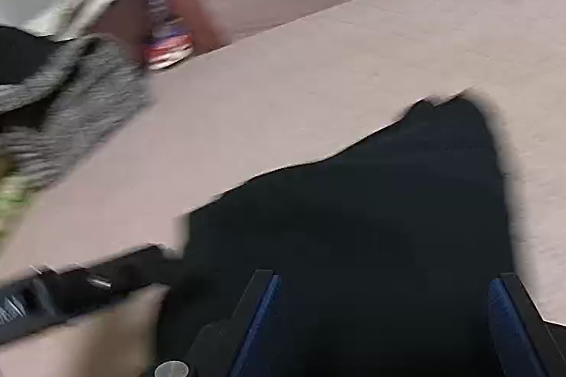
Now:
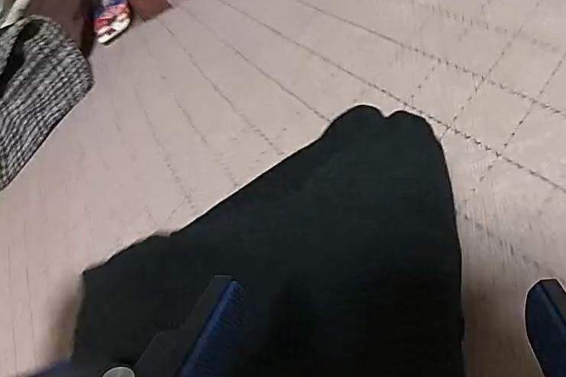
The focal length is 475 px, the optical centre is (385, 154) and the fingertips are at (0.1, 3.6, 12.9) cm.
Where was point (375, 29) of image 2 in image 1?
[420, 61]
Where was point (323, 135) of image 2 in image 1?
[390, 123]
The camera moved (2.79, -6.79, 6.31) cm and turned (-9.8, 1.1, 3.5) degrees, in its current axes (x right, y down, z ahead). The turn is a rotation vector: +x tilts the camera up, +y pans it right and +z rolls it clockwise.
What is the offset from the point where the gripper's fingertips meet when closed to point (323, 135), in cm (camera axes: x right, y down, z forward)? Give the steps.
Same point in image 1: (390, 123)
Lens distortion: small
Without the rotation = (390, 123) rotated by (9.8, -1.1, -3.5) degrees = (376, 40)
Parallax in y = 40 - 135 = -95 px
Pixels from centre = 40 - 154 = -114 px
Depth = (focal length * move down - pixels from centre * move ahead) / parallax = (475 * (-6.79) - (-114) * 6.31) / (-95) = (-3225.25 - (-719.34)) / (-95) = -2505.91 / (-95) = 26.4 cm
Right of the camera = (x - centre x) * depth / focal length = (323 - 385) * 26.4 / 475 = -3.4 cm
Down from the camera = (y - centre y) * depth / focal length = (135 - 154) * 26.4 / 475 = -1.1 cm
Offset = (right, down, depth) - fingertips = (-3.4, -1.1, 26.4) - (0.1, 3.6, 12.9) = (-3.5, -4.7, 13.5) cm
Would the fingertips close on that exact spot? no
